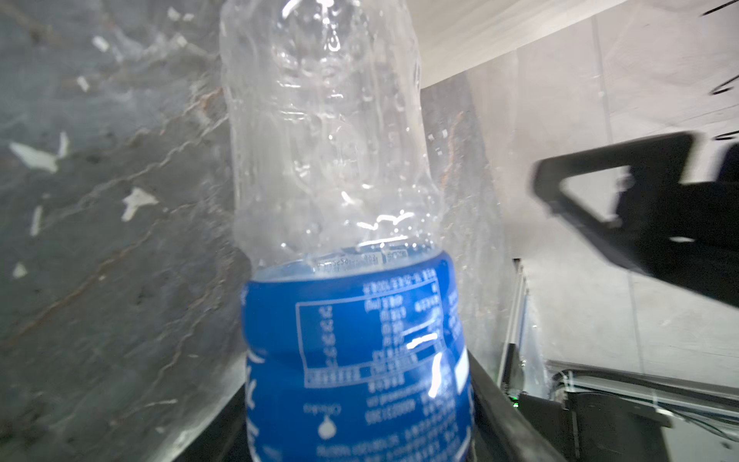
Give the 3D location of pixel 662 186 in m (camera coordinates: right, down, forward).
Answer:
(0.145, -0.014, 0.127)

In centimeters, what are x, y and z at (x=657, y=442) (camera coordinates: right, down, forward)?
(28.9, 21.1, 26.0)

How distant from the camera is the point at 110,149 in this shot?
0.287 feet

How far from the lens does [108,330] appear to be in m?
0.081

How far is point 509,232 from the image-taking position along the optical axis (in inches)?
22.82

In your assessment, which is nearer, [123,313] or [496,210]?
[123,313]

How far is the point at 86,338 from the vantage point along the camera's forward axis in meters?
0.078

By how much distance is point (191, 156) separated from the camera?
4.17 inches

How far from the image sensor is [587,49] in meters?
0.406

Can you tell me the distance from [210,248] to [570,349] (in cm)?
78.1

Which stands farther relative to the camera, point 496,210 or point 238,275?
point 496,210

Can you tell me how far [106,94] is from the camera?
3.48 inches

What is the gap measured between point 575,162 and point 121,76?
0.190 metres

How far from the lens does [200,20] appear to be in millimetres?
116

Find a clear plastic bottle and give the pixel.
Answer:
(340,191)

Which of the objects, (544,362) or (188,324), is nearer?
(188,324)

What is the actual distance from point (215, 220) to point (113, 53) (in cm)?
6.3

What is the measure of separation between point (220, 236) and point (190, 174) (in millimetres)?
26
